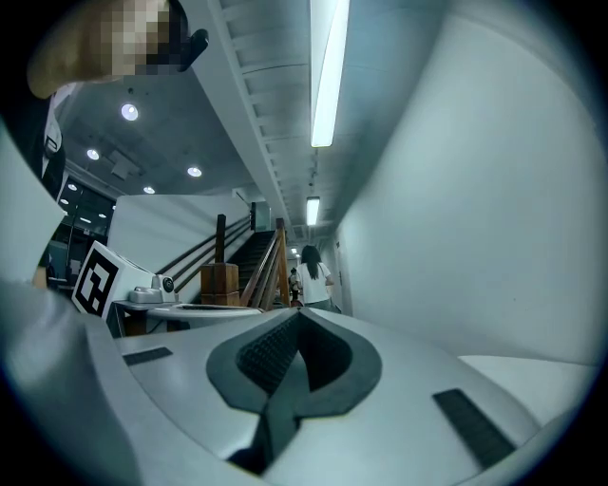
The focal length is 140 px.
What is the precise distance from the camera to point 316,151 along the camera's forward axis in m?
1.639

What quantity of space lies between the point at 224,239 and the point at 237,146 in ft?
8.177

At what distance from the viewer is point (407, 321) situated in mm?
997

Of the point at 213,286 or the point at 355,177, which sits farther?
the point at 355,177

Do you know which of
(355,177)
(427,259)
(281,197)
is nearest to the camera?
(427,259)

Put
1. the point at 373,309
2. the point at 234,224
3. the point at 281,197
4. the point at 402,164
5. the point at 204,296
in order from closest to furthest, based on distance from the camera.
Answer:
the point at 204,296, the point at 402,164, the point at 373,309, the point at 281,197, the point at 234,224

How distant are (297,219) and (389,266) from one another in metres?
2.911

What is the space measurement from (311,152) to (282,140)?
399 mm

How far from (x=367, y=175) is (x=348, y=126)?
0.604 m

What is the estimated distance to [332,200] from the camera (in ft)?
9.817

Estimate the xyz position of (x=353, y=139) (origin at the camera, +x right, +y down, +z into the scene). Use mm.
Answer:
(588, -1206, 1471)

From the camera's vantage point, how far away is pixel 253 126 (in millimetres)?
1031

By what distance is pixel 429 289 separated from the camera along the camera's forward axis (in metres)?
0.766

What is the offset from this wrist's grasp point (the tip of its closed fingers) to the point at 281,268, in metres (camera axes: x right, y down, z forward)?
(-0.468, 0.538, 2.795)

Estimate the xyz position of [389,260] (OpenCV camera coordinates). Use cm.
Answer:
(85.2, 21.4, 132.6)

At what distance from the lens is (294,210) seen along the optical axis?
331.2cm

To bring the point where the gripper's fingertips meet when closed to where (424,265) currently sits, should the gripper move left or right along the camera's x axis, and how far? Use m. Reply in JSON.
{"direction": "right", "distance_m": 0.844}

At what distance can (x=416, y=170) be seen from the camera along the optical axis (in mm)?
795

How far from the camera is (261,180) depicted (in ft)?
6.012

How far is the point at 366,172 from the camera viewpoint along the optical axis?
1.590 metres

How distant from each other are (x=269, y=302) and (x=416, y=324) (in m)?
1.757

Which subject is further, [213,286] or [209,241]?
[209,241]

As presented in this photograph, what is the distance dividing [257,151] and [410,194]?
1462mm

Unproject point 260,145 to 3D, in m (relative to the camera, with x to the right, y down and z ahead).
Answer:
(-0.450, -0.960, 1.285)

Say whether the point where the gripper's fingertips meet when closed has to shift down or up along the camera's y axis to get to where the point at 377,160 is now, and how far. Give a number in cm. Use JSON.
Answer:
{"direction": "up", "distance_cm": 86.7}

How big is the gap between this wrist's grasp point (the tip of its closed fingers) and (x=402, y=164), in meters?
1.307

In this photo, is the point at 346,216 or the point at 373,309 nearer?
the point at 373,309
